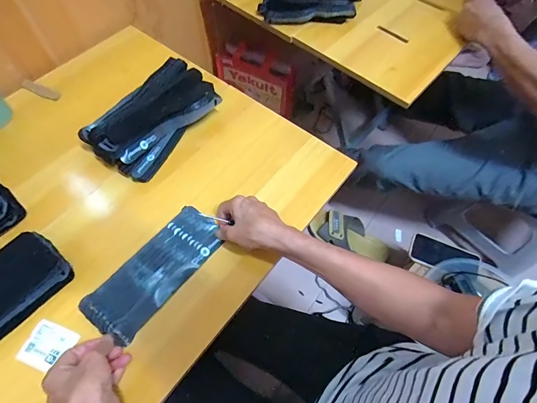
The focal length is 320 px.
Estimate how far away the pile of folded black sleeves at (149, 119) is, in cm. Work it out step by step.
Endpoints: (107, 163), (199, 70)
Actual size ~ 22.0 cm
Apparent size = sqrt((199 - 107)**2 + (163 - 70)**2) = 131 px
Distance from the camera = focal length * actual size / apparent size = 320 * 22.0 / 131 = 53.7 cm
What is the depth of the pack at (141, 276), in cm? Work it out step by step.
Endpoints: (209, 217), (97, 330)
Actual size ~ 22.4 cm
Apparent size = sqrt((209 - 97)**2 + (330 - 217)**2) = 159 px
Distance from the camera = focal length * actual size / apparent size = 320 * 22.4 / 159 = 45.1 cm
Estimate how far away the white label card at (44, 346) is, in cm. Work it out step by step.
Endpoints: (61, 325), (33, 367)
Actual size ~ 6.4 cm
Apparent size = sqrt((61 - 33)**2 + (367 - 325)**2) = 50 px
Distance from the camera = focal length * actual size / apparent size = 320 * 6.4 / 50 = 41.0 cm
